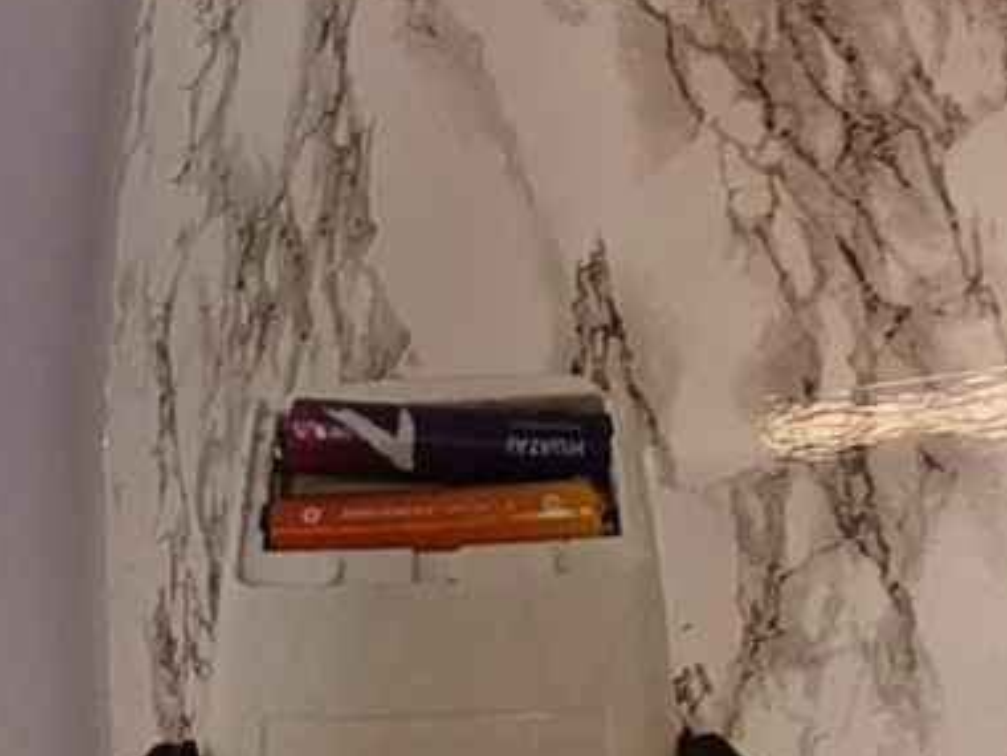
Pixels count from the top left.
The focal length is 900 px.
Input: If the image were flipped vertically, which would be further left, the purple battery seen at column 332, row 436 or the orange battery seen at column 520, row 513?
Output: The purple battery.
Input: Going straight to the orange battery seen at column 520, row 513 from the purple battery seen at column 332, row 436, does the wrist move toward the image's right or left side?
Output: Right.
